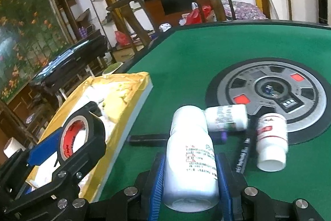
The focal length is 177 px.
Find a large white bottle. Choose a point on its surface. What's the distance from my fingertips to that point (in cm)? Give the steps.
Where the fingertips would meet: at (189, 163), depth ≈ 12.9 cm
Large white bottle: at (189, 164), depth ≈ 10.1 cm
Forward = object depth - fingertip depth = 10.1 - 12.9 = -2.8 cm
Right of the fingertips ≈ 0.0 cm
Down from the fingertips ≈ -0.8 cm
Straight-line distance = sqrt(forward^2 + right^2 + down^2) = sqrt((-2.8)^2 + 0.0^2 + (-0.8)^2) = 2.9 cm
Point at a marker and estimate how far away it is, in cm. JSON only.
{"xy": [242, 154], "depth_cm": 18.6}
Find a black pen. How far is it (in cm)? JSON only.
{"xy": [148, 139], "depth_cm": 24.4}
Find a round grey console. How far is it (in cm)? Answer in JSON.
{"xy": [272, 95], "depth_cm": 25.9}
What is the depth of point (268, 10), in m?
1.645
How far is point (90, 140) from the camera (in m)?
0.122
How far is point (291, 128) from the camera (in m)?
0.204
